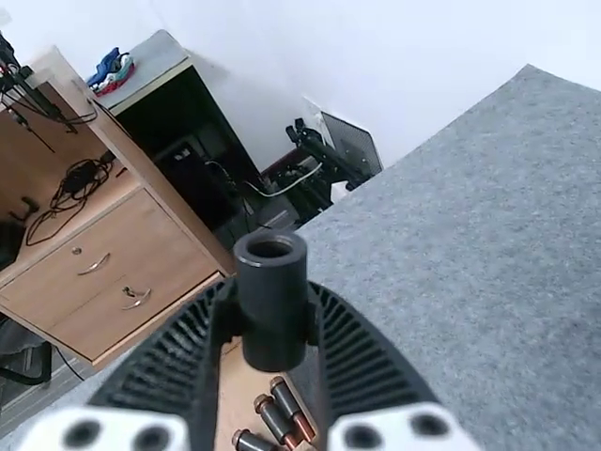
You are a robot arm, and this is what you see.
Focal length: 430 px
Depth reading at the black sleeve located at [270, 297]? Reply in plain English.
Roughly 0.4 feet.

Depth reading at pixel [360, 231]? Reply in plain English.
Roughly 1.6 feet.

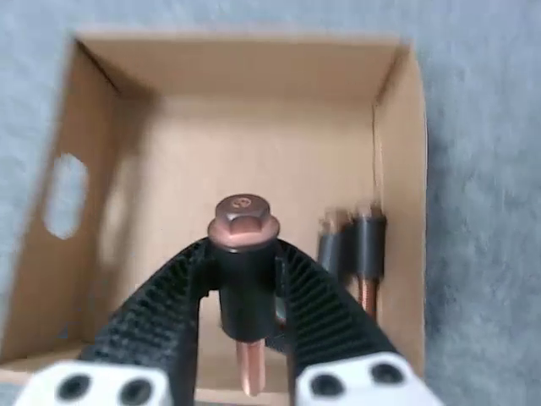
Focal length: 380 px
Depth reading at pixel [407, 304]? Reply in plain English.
Roughly 0.6 feet.

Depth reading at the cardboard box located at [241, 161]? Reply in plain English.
Roughly 0.8 feet.

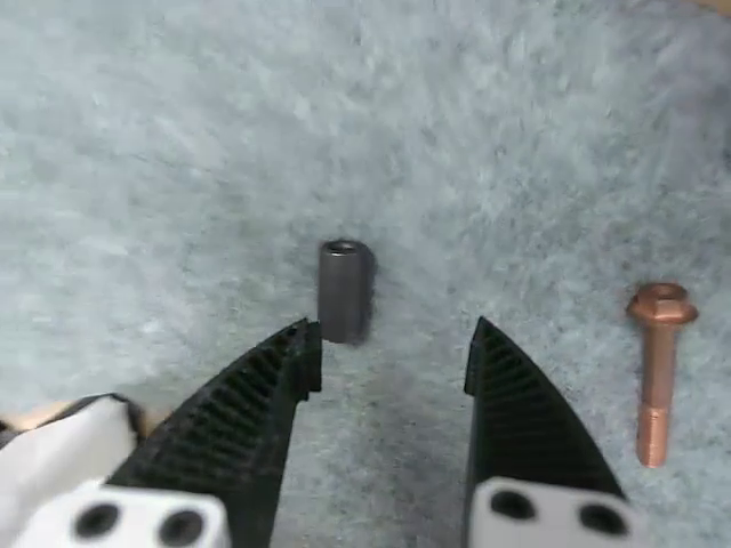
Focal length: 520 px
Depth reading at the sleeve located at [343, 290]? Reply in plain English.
Roughly 0.6 feet.

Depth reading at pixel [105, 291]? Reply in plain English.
Roughly 0.6 feet.

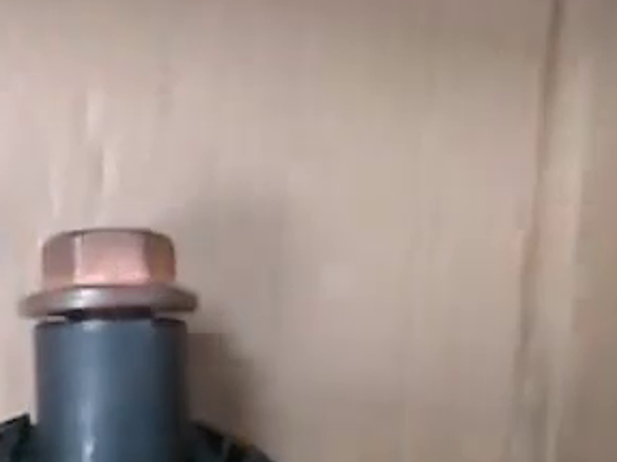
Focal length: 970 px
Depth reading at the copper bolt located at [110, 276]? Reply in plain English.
Roughly 0.4 feet.

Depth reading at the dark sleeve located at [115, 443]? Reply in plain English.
Roughly 0.4 feet.

